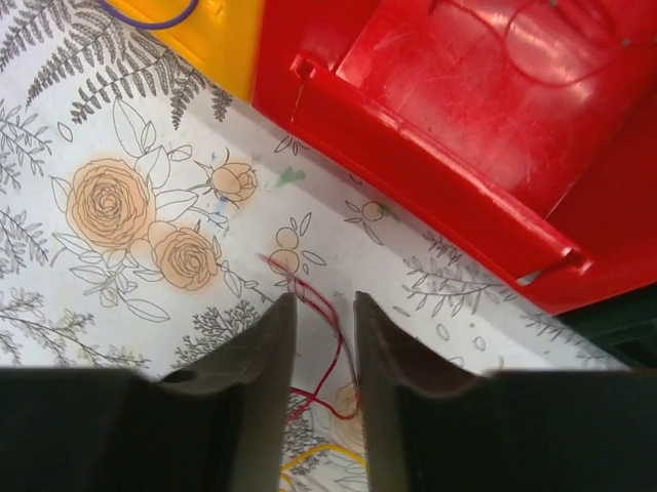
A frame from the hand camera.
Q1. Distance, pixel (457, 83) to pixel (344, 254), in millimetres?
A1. around 78 millimetres

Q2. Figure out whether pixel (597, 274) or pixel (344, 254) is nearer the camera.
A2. pixel (597, 274)

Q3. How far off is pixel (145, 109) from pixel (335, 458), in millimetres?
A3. around 171 millimetres

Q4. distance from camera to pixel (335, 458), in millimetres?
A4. around 178 millimetres

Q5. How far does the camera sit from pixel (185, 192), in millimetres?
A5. around 169 millimetres

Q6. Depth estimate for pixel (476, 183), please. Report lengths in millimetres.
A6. around 113 millimetres

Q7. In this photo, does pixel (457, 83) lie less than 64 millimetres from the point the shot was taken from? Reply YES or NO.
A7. NO

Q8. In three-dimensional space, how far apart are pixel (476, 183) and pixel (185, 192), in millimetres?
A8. around 116 millimetres

